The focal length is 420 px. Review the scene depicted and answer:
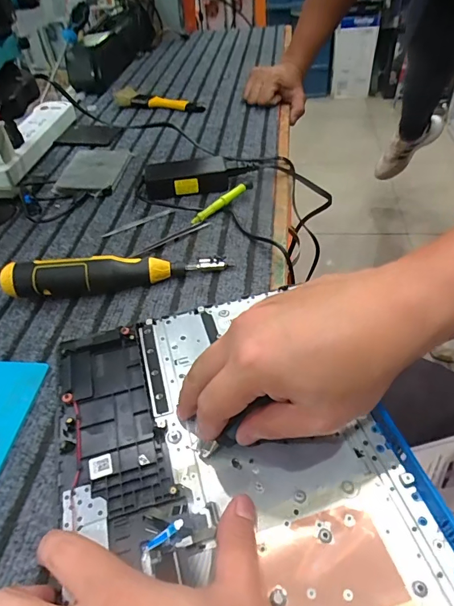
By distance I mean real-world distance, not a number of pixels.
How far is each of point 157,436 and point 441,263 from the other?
227 millimetres

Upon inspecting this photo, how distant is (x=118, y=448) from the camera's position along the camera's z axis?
0.31m

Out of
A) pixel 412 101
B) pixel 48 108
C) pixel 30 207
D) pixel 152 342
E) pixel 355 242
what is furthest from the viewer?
pixel 355 242

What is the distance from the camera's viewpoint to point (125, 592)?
198mm

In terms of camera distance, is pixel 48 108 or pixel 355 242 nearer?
pixel 48 108

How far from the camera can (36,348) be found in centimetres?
39.0

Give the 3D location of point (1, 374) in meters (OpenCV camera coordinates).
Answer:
(-0.200, 0.063, 0.371)

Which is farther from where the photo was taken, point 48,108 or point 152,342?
point 48,108

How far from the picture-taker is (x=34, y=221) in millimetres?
539

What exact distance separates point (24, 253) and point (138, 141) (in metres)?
0.31

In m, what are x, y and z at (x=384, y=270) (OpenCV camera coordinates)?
(0.101, -0.021, 0.268)

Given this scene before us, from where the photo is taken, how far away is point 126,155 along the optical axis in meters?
0.65

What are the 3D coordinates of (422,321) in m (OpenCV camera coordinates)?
(0.109, 0.010, 0.234)

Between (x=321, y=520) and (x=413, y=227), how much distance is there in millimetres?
1667

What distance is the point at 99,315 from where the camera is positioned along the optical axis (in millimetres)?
416

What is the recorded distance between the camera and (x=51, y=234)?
1.733ft

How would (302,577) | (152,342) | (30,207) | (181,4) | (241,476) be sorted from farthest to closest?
(181,4) → (30,207) → (152,342) → (241,476) → (302,577)

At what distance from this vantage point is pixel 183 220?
0.53 metres

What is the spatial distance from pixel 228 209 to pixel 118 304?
19.4 cm

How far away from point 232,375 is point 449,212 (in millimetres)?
1793

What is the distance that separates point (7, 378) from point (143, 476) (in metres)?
0.16

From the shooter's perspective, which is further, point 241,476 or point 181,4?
point 181,4

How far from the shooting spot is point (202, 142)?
2.271 ft
